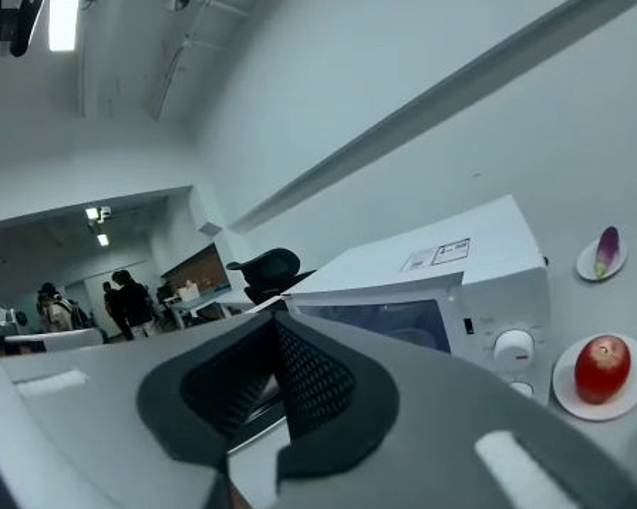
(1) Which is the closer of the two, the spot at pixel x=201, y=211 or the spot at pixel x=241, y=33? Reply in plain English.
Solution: The spot at pixel x=241, y=33 is nearer the lens.
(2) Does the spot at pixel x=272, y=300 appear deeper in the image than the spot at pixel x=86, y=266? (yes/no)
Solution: no
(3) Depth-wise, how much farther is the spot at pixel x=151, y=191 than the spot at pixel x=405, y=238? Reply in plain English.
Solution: Looks like 1.33 m.
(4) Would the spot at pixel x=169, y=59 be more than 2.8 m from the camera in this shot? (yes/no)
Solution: no
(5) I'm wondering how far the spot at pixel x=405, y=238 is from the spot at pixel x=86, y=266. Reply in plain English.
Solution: It's about 5.85 m.
